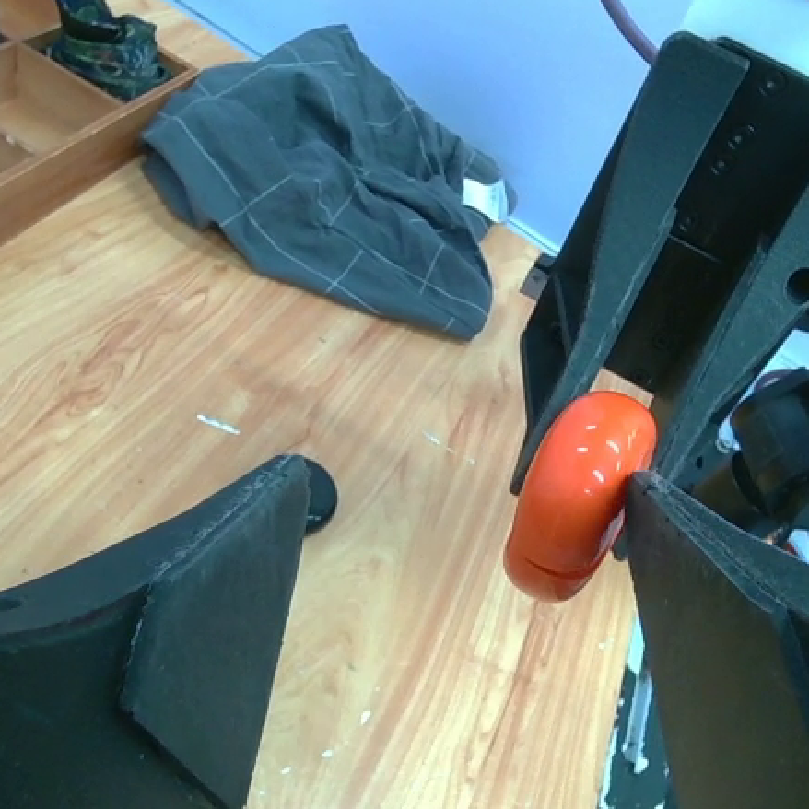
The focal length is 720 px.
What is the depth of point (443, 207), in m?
0.60
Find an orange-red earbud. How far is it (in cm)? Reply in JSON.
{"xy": [601, 441], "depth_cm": 15.0}
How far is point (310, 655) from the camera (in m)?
0.37
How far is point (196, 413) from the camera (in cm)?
42.9
